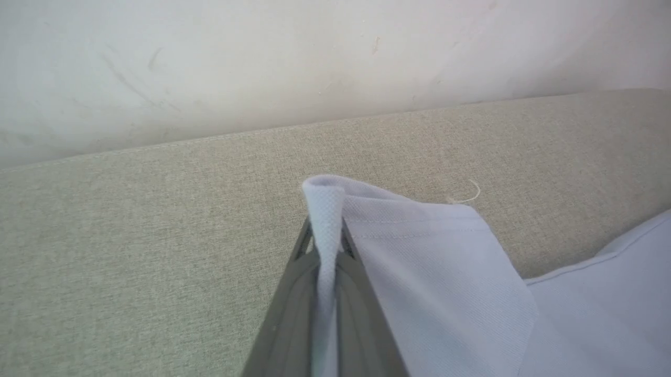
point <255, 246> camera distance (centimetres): 17.6
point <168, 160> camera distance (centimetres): 20.3
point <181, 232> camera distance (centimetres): 17.5
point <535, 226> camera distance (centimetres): 21.5
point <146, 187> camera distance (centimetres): 18.9
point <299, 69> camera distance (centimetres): 30.2
